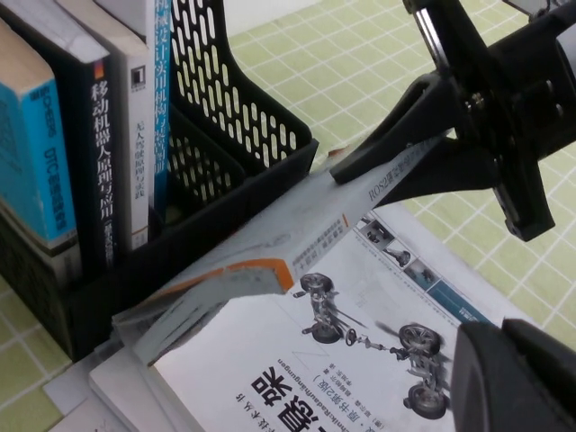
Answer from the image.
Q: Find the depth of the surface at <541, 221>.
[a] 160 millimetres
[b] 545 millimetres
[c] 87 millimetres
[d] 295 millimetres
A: [d]
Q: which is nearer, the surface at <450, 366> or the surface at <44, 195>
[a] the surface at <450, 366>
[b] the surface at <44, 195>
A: [b]
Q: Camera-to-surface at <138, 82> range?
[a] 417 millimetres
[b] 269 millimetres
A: [b]
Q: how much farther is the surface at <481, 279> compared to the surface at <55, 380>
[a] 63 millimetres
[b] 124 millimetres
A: [b]
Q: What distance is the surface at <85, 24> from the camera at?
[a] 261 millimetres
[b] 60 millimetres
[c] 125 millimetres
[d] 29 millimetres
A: [a]
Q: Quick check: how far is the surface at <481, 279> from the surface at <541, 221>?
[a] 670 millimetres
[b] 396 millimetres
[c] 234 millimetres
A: [c]
